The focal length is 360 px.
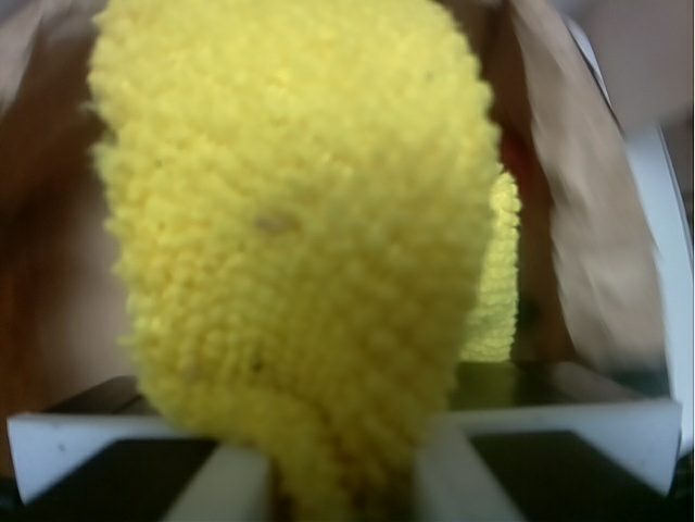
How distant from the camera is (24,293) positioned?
170 mm

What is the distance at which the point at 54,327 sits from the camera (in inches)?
6.84

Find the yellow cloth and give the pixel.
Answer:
(293, 249)

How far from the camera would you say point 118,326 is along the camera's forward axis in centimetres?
17.7

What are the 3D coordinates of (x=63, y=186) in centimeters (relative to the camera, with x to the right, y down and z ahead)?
(-13.5, -4.0, 17.2)

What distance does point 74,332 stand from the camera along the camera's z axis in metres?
0.175

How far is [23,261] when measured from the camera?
169 millimetres

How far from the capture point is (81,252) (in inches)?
6.93

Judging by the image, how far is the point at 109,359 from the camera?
0.177m

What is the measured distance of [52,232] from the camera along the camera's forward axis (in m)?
0.174
